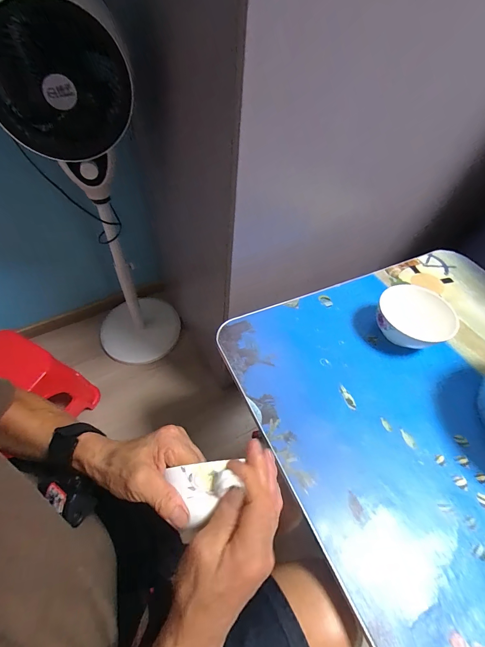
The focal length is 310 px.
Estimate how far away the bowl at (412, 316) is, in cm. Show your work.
Edge pixels: (376, 321), (459, 321)
Physical size ~ 14.4 cm
Size in pixels = 459 - 376 = 83 px
Distance from the camera = focal length * physical size / size in pixels = 310 * 14.4 / 83 = 53.8 cm
